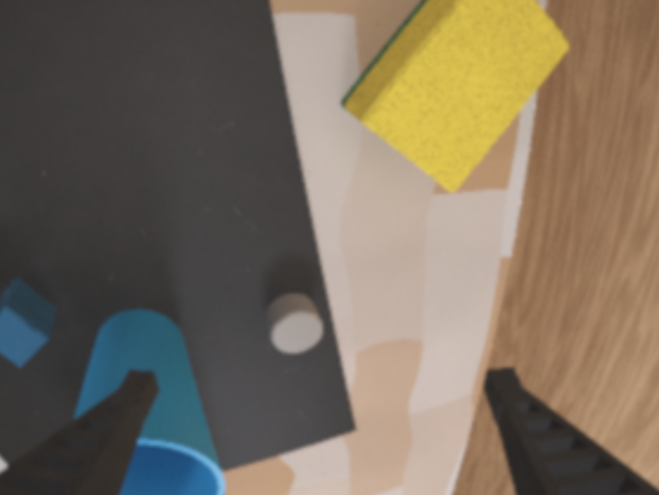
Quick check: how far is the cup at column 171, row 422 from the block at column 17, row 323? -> Close to 10.1 centimeters.
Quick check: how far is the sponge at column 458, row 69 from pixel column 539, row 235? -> Close to 53.8 centimeters.
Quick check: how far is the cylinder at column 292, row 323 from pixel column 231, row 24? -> Close to 16.2 centimeters.
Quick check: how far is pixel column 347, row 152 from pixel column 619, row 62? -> Close to 41.5 centimeters.
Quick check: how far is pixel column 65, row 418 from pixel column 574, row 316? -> Close to 62.0 centimeters.
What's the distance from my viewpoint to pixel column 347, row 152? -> Depth: 26.0 centimeters.
